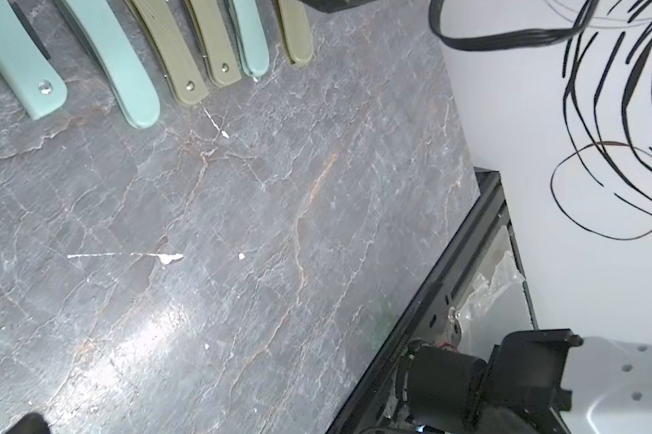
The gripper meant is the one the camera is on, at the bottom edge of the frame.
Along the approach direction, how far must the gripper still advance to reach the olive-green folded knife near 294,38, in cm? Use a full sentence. To be level with the olive-green folded knife near 294,38, the gripper must still advance 29.0 centimeters.
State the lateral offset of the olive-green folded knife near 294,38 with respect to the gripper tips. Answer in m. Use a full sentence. The lateral move that lines the hand up with the olive-green folded knife near 294,38 is 0.025 meters to the right.
